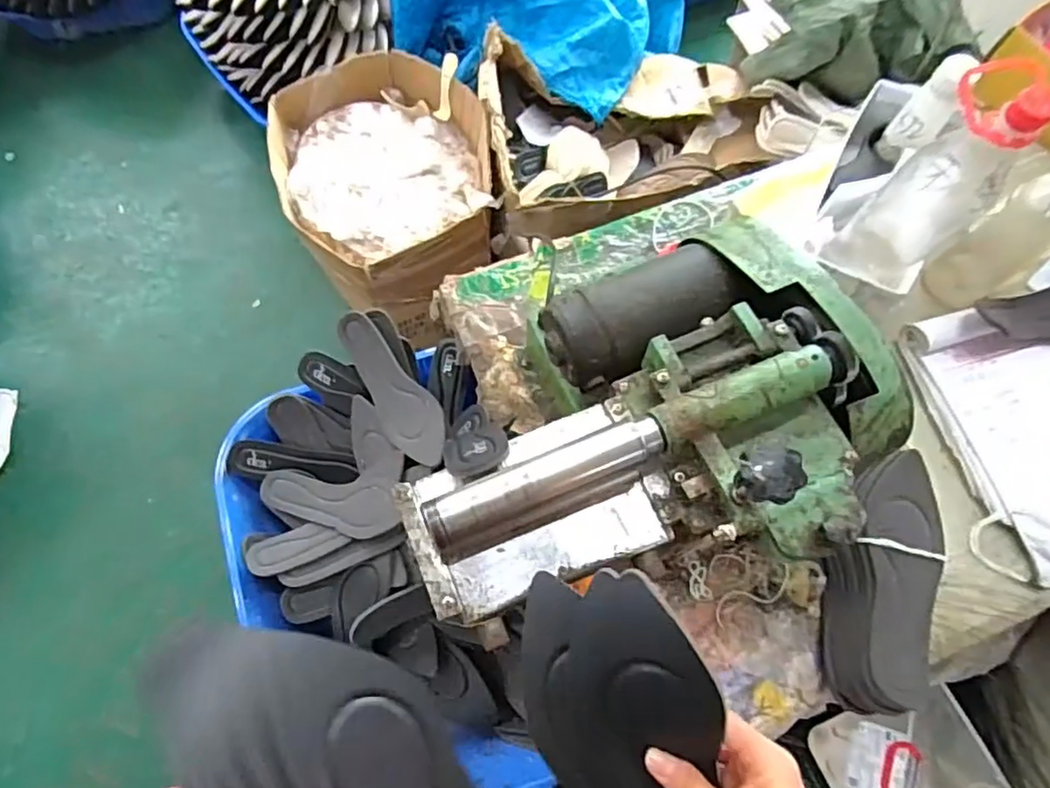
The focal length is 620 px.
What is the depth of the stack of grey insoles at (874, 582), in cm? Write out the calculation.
Edges: (897, 451), (866, 714)
Physical size ≈ 26.2 cm
Size in pixels = √((897 − 866)² + (714 − 451)²) = 265 px
Distance = focal length × physical size / size in pixels = 620 × 26.2 / 265 = 61.3 cm
